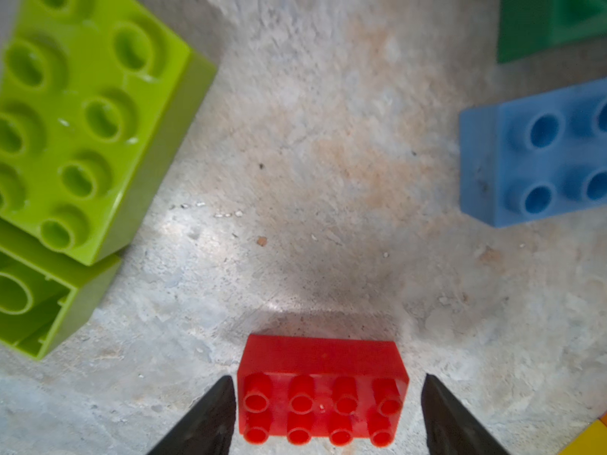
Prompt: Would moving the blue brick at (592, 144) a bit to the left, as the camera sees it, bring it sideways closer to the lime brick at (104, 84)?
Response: yes

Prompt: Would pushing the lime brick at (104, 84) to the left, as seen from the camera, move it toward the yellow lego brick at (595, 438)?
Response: no

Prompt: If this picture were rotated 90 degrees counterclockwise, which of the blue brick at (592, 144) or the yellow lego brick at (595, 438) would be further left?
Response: the blue brick

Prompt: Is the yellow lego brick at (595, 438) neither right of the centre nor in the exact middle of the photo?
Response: no

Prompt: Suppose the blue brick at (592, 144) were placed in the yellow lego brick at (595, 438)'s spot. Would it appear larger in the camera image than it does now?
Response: no

